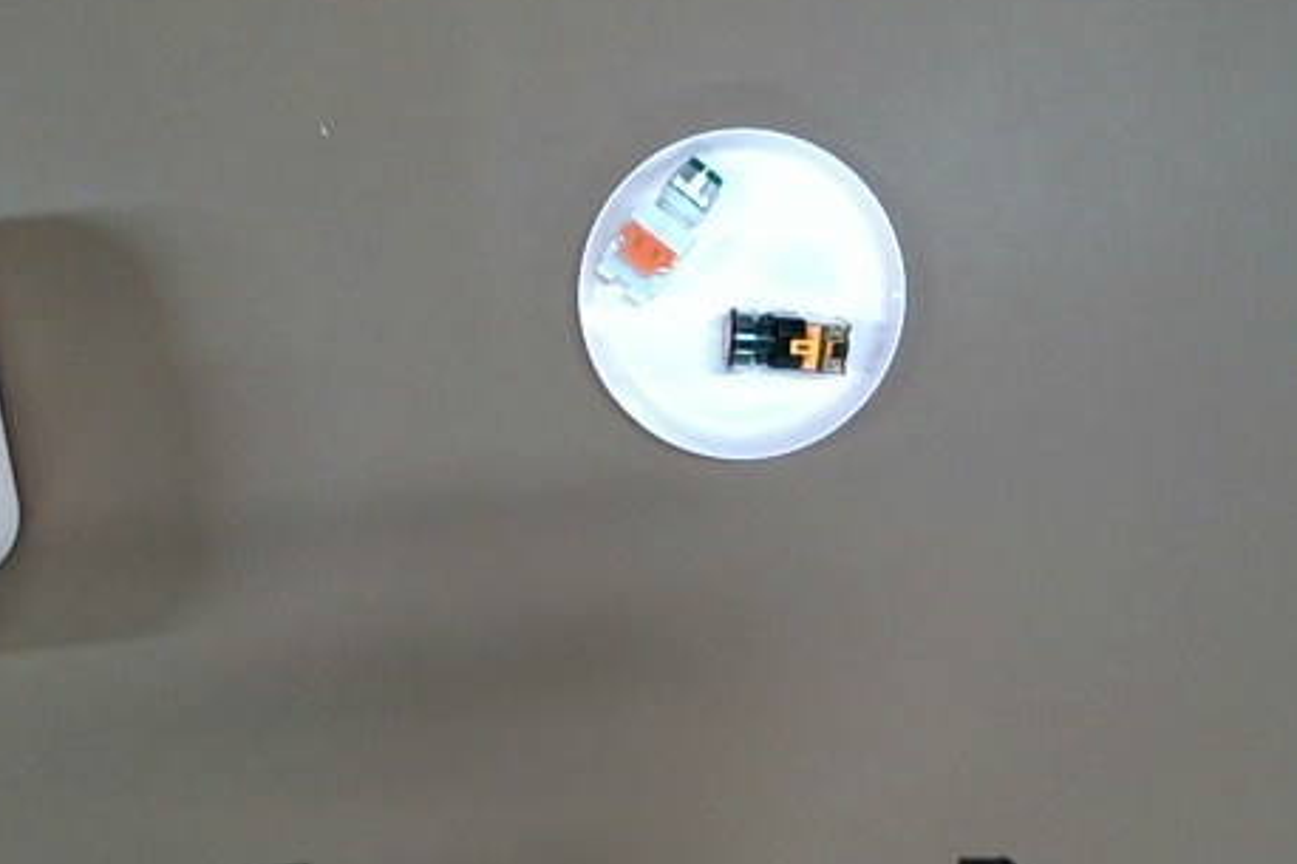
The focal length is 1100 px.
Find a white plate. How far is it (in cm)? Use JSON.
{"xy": [797, 239], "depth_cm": 62.8}
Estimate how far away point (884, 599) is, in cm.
65.9
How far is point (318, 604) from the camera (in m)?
0.667
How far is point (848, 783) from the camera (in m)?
0.677
